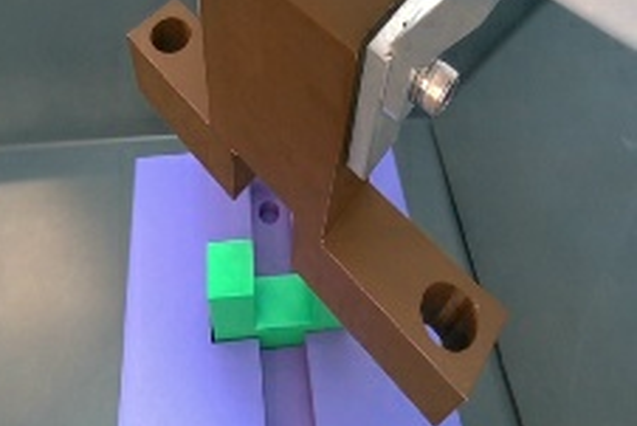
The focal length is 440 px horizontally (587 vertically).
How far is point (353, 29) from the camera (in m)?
0.107
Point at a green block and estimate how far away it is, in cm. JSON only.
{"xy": [229, 266], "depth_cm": 28.5}
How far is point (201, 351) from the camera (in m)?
0.313
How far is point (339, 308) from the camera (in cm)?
17.3
